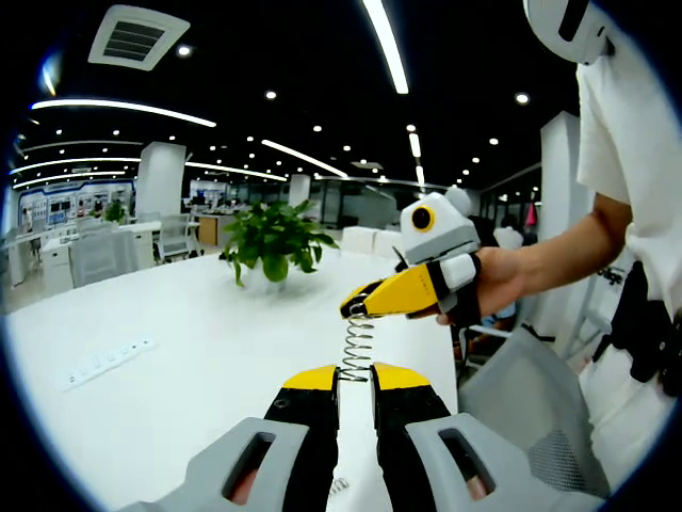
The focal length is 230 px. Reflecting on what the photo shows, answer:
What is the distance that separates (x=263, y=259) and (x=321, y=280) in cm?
32.1

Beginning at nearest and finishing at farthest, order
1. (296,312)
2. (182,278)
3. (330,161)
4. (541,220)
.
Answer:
(296,312) < (182,278) < (541,220) < (330,161)

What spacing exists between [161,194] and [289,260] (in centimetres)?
548.6

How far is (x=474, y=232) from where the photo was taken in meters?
0.203

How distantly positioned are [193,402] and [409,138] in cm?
496.5

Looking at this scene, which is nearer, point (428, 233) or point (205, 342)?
point (428, 233)

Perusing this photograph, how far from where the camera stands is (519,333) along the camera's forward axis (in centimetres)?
27.4

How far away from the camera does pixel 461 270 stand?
0.148m

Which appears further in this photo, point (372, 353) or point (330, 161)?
point (330, 161)

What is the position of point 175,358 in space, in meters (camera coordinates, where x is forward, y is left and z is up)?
(0.311, 0.340, -0.193)

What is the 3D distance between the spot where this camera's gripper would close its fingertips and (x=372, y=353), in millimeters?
367

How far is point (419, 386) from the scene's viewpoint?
0.256 ft

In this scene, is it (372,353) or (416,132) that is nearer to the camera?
(372,353)

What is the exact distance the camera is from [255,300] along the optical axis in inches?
25.01

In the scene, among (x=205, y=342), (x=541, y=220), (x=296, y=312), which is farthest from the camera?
(x=541, y=220)

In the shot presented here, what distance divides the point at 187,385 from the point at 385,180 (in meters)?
5.864

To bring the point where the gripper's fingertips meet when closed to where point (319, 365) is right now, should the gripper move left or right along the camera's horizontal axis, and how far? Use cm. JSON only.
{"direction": "left", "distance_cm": 6.1}

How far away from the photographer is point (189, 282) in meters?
0.680

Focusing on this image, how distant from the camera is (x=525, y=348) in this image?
0.244 meters

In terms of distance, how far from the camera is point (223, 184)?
5.515m

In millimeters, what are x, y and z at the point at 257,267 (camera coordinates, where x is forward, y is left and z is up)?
(663, 287, -22)

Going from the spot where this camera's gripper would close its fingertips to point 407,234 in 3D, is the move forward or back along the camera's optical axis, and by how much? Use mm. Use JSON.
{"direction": "forward", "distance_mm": 125}

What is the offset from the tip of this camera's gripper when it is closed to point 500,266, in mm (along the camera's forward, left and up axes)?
(85, -156, 52)

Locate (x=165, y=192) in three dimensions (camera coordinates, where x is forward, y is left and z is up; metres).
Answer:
(3.901, 4.411, 1.621)

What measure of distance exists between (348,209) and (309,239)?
4.937 metres

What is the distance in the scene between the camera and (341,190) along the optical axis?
5.475 meters
